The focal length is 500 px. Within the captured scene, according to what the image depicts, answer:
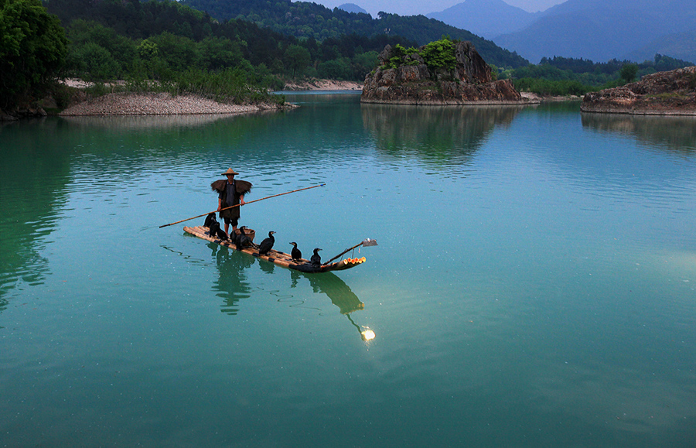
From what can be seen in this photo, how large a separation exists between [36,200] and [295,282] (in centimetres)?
1348

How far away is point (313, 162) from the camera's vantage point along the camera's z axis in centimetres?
3181

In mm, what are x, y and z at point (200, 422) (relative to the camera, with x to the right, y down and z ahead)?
(-2156, 2909, 7375)

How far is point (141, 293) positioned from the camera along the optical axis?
38.9ft

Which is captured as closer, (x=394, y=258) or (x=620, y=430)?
(x=620, y=430)

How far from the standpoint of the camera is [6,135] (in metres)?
39.4

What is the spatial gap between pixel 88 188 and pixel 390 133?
32627 millimetres

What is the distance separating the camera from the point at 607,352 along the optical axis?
376 inches

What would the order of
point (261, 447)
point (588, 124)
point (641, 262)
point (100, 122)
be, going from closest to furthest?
point (261, 447) < point (641, 262) < point (100, 122) < point (588, 124)

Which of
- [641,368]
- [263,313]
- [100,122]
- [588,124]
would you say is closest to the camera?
[641,368]

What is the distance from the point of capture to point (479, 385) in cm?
844

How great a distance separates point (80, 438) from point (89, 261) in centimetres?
773

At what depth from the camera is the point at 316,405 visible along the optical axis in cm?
782

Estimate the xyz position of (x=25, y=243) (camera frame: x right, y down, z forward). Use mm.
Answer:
(-9549, 573, 14938)

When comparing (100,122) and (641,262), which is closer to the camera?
(641,262)

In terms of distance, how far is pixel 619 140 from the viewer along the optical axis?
4559cm

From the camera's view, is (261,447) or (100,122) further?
(100,122)

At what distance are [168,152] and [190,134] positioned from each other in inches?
449

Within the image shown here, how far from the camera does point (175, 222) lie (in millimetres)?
16719

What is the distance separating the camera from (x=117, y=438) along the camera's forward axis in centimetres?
704

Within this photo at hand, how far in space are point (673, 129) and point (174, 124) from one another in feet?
181

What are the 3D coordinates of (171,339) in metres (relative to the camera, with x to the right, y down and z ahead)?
(-3.42, 2.23, 9.77)

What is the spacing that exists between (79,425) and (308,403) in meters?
3.30
